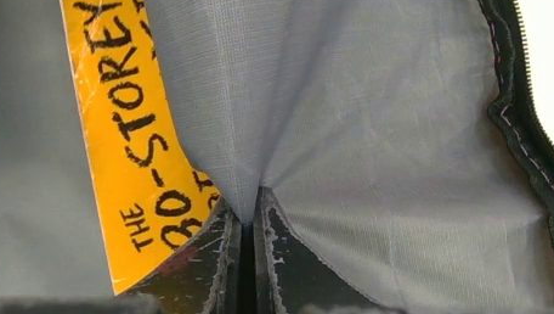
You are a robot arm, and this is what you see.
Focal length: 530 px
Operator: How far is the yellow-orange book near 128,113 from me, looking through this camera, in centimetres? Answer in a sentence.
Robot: Seen from the camera, the yellow-orange book near 128,113 lies at a depth of 20 centimetres.
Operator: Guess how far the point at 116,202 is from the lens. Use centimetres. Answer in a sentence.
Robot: The depth of the point at 116,202 is 21 centimetres.
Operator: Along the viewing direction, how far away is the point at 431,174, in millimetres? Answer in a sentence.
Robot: The z-distance from the camera to the point at 431,174 is 258 millimetres.
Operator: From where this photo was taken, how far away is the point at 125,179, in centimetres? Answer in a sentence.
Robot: Looking through the camera, the point at 125,179 is about 21 centimetres away.
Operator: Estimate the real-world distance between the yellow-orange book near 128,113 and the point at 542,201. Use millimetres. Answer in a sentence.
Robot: The actual distance between the yellow-orange book near 128,113 and the point at 542,201 is close to 200 millimetres.
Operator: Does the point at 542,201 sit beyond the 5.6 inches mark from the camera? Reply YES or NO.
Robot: YES
